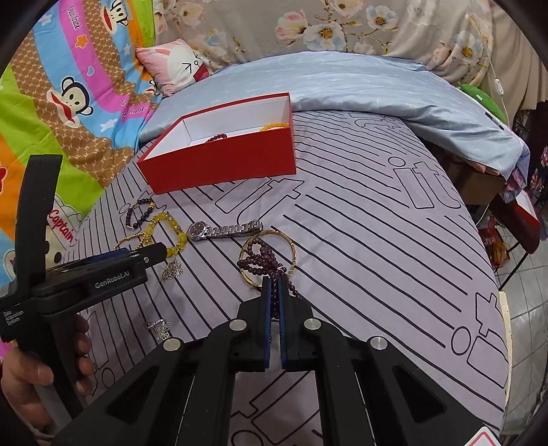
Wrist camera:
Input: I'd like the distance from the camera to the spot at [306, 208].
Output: 22.8 centimetres
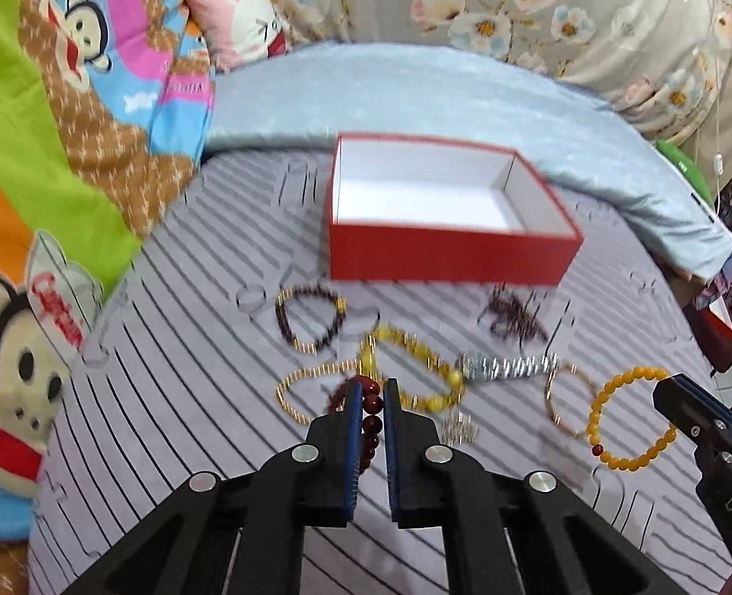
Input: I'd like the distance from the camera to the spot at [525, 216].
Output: 36.1 centimetres
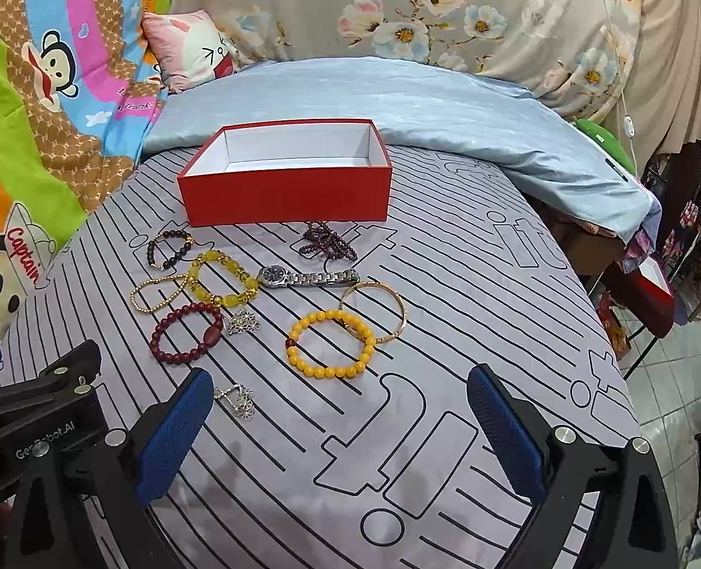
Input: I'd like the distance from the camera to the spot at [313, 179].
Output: 29.9 centimetres
